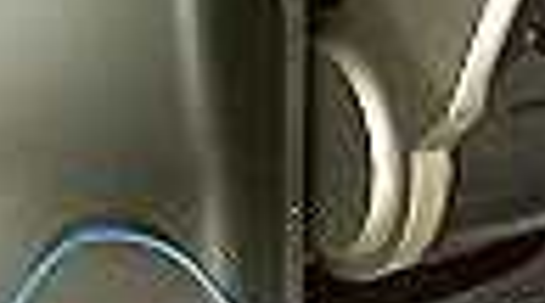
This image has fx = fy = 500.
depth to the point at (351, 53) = 21.0 centimetres
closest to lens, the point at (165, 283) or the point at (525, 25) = the point at (525, 25)
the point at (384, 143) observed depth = 19.5 centimetres
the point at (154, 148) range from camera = 23.7 centimetres
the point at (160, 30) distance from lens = 23.3 centimetres
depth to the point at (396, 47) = 19.2 centimetres
